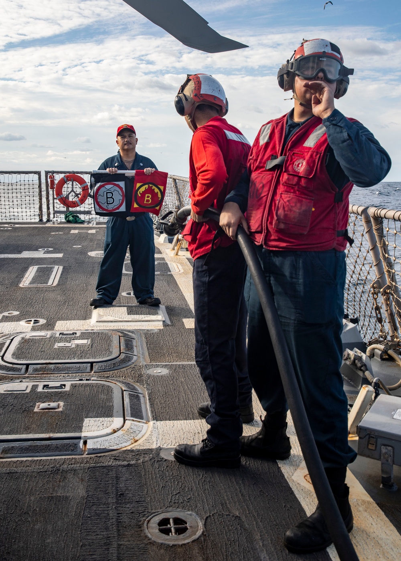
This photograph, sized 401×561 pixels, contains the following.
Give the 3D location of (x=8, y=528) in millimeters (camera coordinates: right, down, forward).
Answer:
(-794, 1027, 2082)

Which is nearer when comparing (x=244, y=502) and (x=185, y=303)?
(x=244, y=502)

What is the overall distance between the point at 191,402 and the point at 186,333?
152 centimetres

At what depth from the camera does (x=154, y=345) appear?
4.45 metres

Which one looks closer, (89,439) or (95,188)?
(89,439)

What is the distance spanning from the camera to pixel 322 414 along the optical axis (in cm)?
215

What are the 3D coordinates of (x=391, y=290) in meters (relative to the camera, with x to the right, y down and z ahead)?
(1.56, 0.08, 4.11)

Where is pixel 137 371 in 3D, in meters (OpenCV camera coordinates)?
(-0.48, 0.69, 3.83)

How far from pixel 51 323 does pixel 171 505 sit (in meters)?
3.06

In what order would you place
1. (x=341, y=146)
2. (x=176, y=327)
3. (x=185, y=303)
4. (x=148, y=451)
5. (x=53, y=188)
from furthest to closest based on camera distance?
(x=53, y=188) → (x=185, y=303) → (x=176, y=327) → (x=148, y=451) → (x=341, y=146)

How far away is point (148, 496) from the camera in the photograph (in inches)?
92.3

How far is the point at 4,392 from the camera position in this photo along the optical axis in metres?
3.36

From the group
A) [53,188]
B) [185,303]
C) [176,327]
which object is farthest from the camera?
[53,188]

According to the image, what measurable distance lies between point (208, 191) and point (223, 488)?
1.45m

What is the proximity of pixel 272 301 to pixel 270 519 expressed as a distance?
38.4 inches

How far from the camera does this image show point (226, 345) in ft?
8.79

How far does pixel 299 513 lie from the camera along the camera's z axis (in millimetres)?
2262

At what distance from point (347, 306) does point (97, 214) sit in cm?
292

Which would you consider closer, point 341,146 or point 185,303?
point 341,146

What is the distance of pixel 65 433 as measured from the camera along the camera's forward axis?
2.85 meters

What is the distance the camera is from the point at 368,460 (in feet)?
9.02

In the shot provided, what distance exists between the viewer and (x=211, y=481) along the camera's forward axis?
2500 mm

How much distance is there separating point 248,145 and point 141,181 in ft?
10.7
